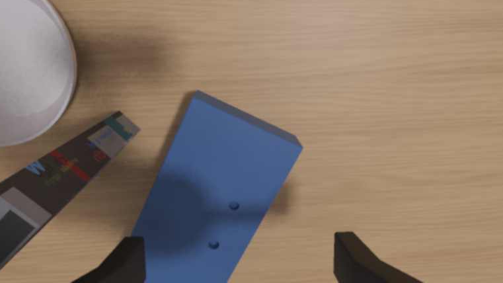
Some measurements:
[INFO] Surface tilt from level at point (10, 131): 59 deg
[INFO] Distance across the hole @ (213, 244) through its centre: 0.7 centimeters
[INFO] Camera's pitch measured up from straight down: 19 deg
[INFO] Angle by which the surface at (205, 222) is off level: 0 deg
